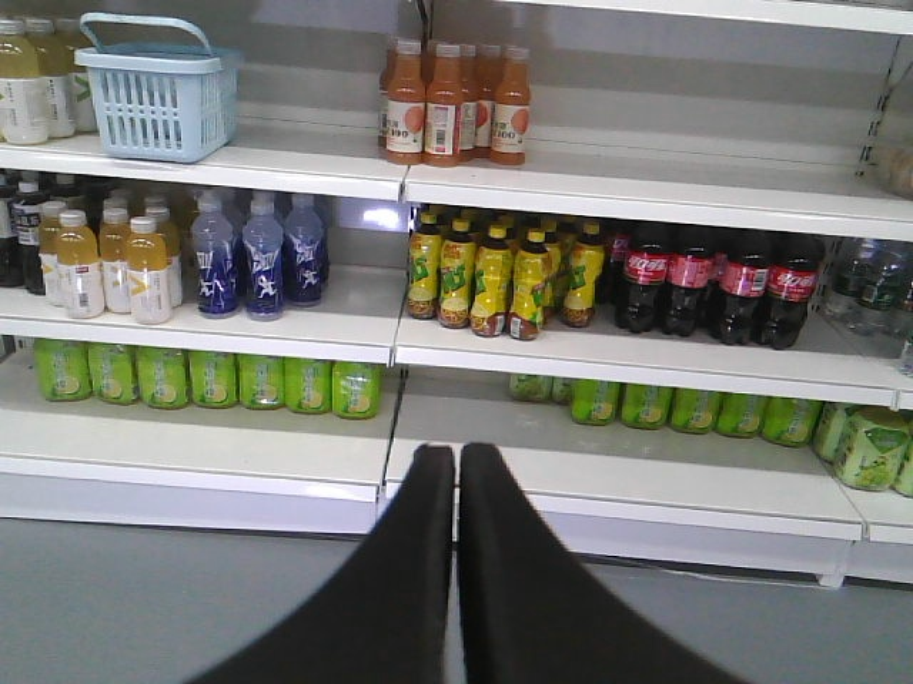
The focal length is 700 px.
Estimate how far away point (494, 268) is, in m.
1.255
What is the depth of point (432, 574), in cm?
7.8
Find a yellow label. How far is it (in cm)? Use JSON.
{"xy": [588, 257], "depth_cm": 131.6}
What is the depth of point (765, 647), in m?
1.236
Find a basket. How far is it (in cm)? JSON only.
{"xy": [163, 99], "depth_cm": 106.1}
